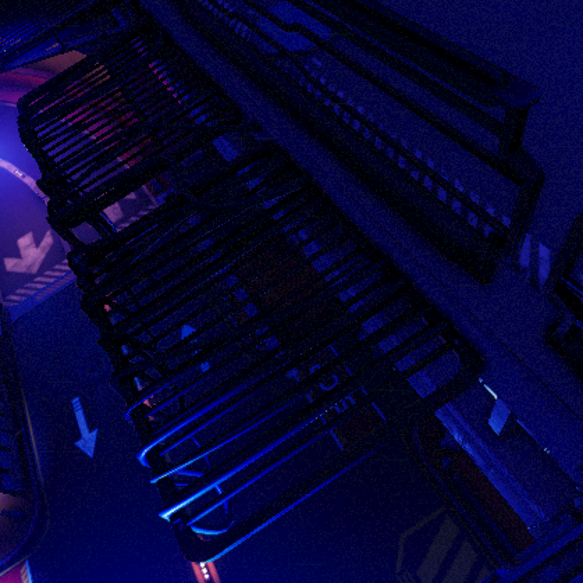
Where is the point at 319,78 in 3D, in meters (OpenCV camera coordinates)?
(0.25, -1.99, 4.26)

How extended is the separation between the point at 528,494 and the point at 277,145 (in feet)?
13.4

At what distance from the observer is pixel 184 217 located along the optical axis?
401cm

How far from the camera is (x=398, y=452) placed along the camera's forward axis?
1458cm

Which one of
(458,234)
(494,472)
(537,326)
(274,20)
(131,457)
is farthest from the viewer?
(131,457)

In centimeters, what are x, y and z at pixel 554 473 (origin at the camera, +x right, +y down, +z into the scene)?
(250, 175, 431)

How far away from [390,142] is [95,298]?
2693mm

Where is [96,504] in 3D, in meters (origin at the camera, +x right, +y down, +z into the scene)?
(-7.27, 7.93, 15.99)

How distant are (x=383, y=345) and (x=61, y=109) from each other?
5112 mm

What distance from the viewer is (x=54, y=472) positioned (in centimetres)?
1705

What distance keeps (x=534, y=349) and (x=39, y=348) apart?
22.5 meters

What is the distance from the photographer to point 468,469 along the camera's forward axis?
13714 mm

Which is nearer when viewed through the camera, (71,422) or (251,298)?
(251,298)

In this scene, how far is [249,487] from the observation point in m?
15.1

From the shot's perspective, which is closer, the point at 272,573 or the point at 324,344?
the point at 324,344

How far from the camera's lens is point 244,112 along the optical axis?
461 cm

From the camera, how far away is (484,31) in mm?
4022

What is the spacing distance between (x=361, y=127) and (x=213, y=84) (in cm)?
214

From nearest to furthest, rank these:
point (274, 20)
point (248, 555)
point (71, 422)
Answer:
point (274, 20), point (248, 555), point (71, 422)

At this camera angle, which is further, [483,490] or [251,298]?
[483,490]

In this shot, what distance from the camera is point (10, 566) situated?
51.0 ft

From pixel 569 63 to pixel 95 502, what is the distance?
18.4 meters

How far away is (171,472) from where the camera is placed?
2.86m
